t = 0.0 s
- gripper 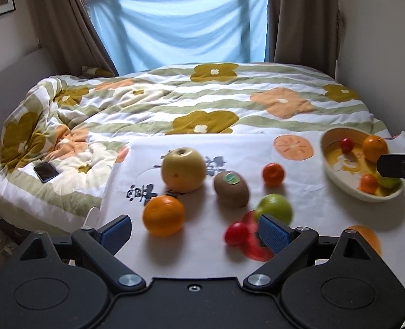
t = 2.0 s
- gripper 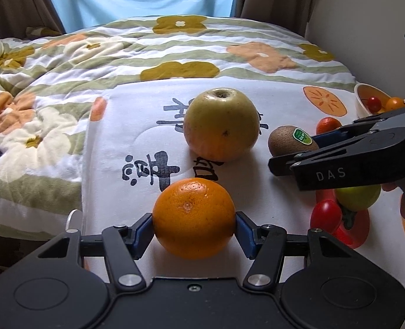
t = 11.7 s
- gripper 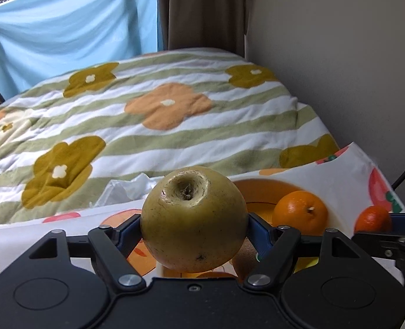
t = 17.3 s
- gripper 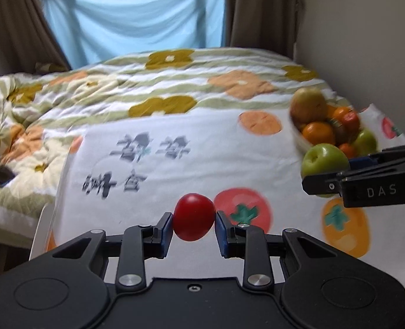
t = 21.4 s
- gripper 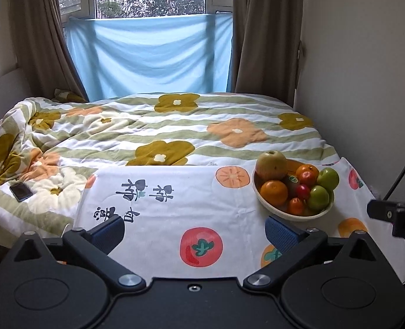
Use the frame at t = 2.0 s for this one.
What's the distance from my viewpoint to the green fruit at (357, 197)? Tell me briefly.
0.168 m or so.

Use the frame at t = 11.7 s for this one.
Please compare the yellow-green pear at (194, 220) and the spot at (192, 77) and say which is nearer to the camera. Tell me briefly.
the yellow-green pear at (194, 220)

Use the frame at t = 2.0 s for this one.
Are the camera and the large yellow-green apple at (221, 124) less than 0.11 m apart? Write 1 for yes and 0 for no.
0

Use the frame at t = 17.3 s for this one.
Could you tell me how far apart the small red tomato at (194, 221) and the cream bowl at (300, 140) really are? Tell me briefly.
About 0.259 m, straight-line.

